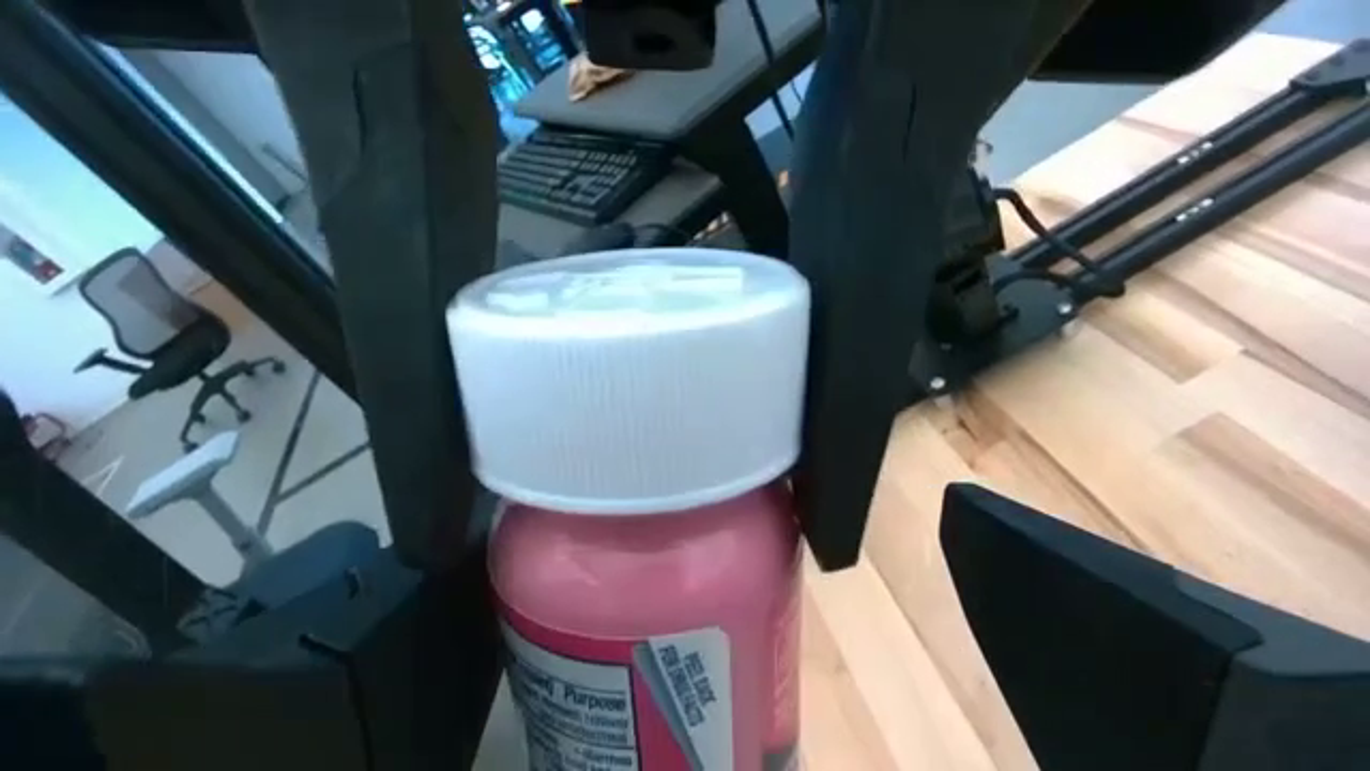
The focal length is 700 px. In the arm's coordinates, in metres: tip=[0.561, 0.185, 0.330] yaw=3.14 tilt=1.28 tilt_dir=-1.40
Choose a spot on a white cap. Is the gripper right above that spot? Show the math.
White cap: pixel (632, 365)
Where the gripper would land: (745, 507)
Offset right in the image ~ 0.010 m, after correcting for the viewing angle (in raw pixels, the point is left of the landing spot)
Offset up in the image ~ -0.023 m, after correcting for the viewing angle (in raw pixels, the point is above the landing spot)
Image right, in the arm's axes = (cos(yaw), sin(yaw)) = (cos(3.14), sin(3.14)) = (-1.000, 0.002)
Image up, in the arm's axes = (-sin(yaw), cos(yaw)) = (-0.002, -1.000)
Move = offset right * image right + offset up * image up = 0.010 * (-1.000, 0.002) + (-0.023) * (-0.002, -1.000) = (-0.010, 0.023) m
New position = tip + move = (0.561, 0.185) + (-0.010, 0.023) = (0.551, 0.208) m
Length of the move = sqrt((-0.010)**2 + 0.023**2) = 0.025 m
Lined up (within 0.02 m)? 0.025 >= 0.02, so no
